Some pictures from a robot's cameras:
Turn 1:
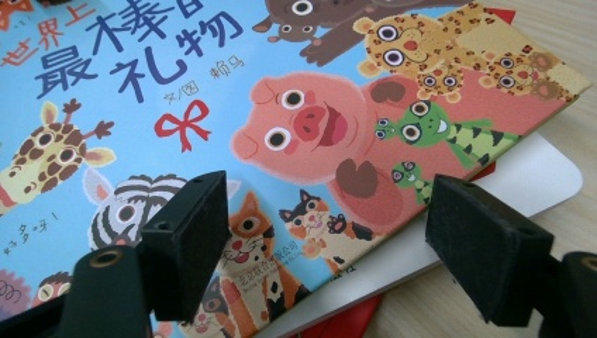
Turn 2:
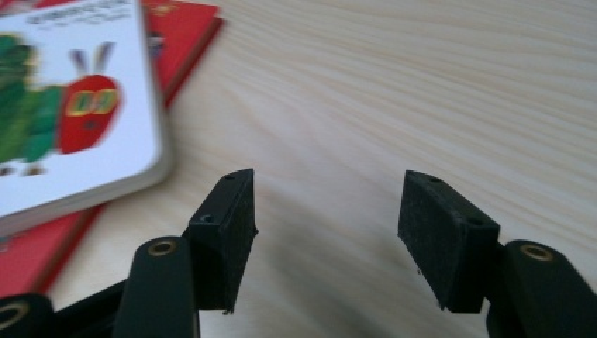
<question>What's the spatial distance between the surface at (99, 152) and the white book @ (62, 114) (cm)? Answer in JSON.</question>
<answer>{"value_cm": 2.9}</answer>
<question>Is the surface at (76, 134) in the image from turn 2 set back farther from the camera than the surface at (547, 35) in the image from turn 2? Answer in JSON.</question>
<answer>{"value": false}</answer>
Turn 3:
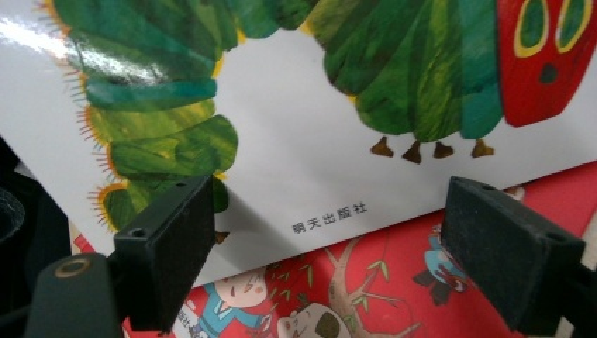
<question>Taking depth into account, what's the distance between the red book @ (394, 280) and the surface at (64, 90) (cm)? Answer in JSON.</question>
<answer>{"value_cm": 12.1}</answer>
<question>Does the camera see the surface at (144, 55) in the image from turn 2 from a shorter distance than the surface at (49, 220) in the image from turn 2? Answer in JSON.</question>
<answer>{"value": false}</answer>
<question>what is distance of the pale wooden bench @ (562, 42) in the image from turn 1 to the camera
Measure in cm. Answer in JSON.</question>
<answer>{"value_cm": 15.5}</answer>
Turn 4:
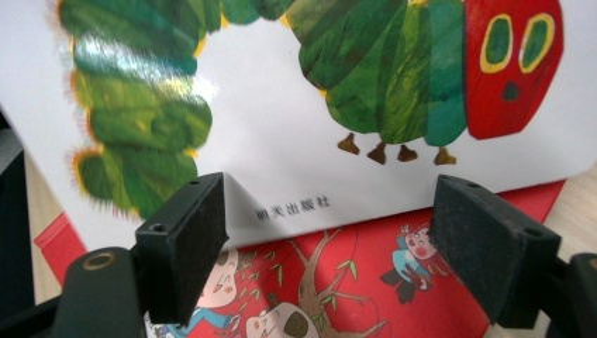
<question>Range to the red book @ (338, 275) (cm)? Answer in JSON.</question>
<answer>{"value_cm": 10.5}</answer>
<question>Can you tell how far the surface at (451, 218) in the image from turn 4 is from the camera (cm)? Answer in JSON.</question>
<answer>{"value_cm": 8.1}</answer>
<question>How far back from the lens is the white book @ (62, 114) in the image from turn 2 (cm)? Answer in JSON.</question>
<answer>{"value_cm": 12.9}</answer>
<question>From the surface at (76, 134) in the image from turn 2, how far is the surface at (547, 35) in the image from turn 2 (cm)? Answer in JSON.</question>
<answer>{"value_cm": 22.9}</answer>
